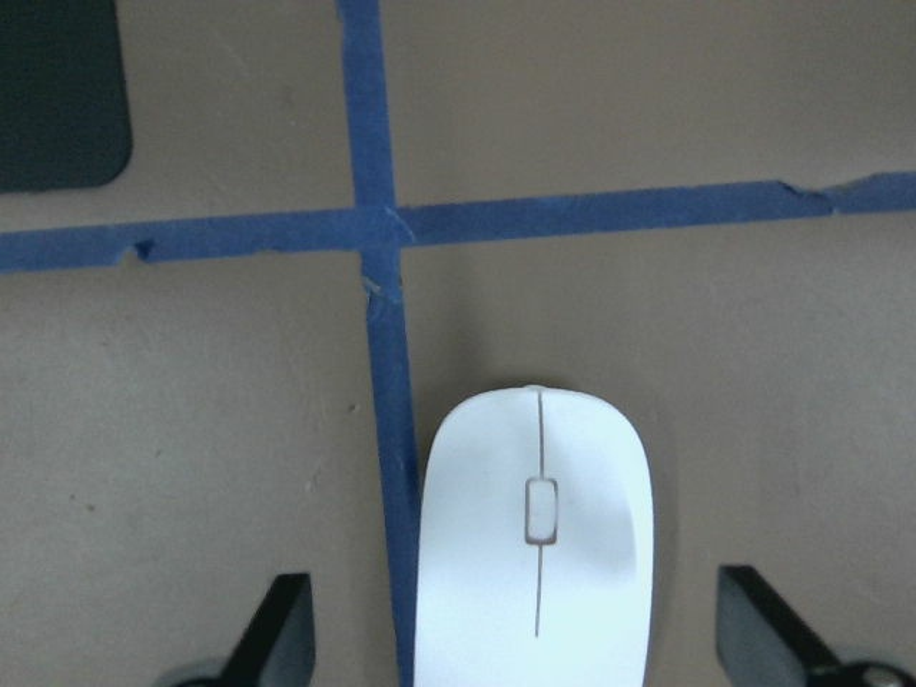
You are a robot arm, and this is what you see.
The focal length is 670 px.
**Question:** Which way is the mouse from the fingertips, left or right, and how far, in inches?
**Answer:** right: 0.3 inches

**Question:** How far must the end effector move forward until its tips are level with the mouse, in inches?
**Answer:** 0.3 inches

